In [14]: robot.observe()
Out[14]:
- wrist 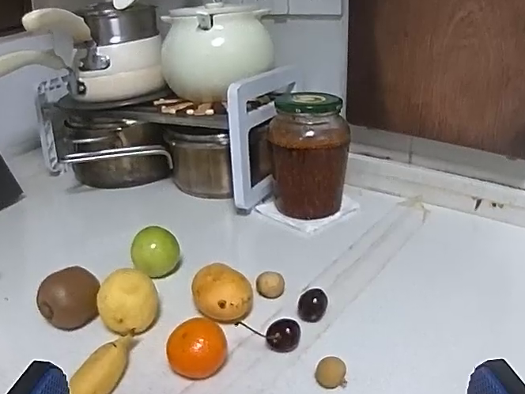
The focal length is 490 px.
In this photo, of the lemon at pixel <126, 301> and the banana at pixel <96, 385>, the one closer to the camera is the banana.
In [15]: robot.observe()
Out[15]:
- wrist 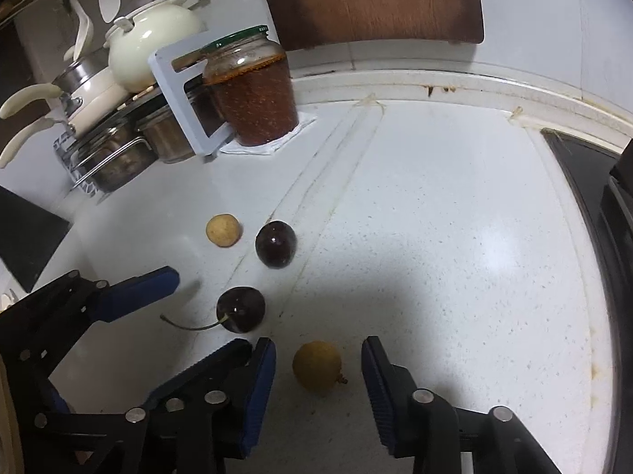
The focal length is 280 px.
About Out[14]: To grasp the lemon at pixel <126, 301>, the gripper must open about 5.6 centimeters.
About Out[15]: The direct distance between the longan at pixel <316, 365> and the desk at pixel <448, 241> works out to 11.3 centimeters.
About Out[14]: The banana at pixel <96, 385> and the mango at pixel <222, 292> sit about 13.3 centimeters from each other.
